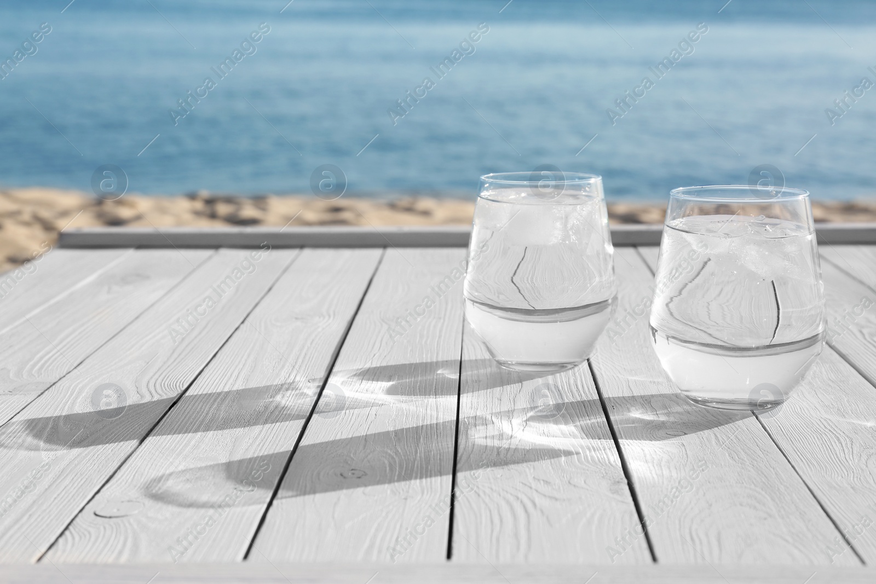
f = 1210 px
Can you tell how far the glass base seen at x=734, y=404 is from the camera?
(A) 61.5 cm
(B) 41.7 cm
(A)
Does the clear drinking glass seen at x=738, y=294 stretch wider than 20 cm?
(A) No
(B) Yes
(A)
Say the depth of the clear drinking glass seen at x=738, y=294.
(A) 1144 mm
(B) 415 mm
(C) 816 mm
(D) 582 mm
(D)
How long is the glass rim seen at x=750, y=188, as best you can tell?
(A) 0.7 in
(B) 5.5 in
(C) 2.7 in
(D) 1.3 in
(C)
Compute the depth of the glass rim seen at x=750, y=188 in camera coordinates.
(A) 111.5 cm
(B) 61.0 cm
(B)
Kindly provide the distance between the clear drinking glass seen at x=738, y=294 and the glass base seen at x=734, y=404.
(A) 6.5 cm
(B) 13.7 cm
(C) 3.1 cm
(A)
